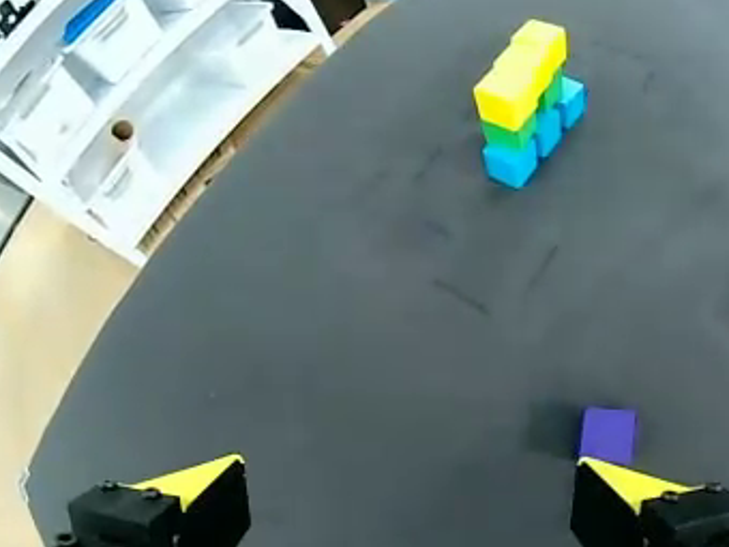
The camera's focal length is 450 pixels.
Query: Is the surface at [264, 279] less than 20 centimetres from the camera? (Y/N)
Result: N
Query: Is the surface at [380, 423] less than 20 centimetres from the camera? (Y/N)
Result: N
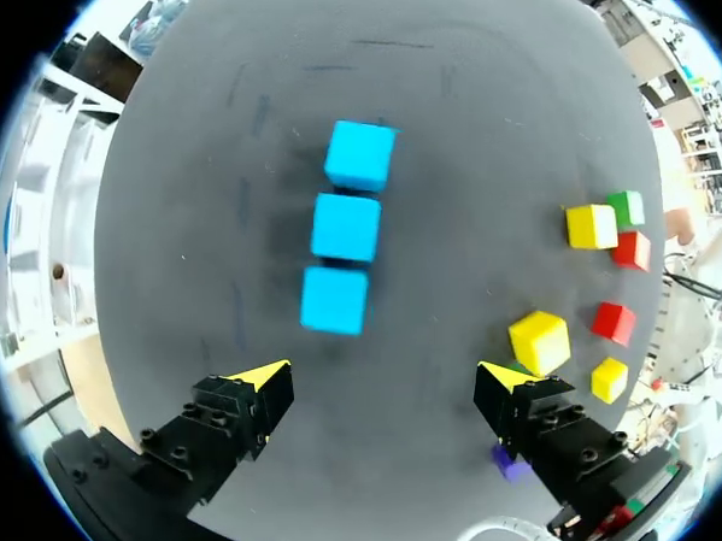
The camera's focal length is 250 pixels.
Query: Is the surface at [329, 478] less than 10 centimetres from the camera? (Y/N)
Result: N
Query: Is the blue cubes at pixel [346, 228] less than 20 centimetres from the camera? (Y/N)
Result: Y
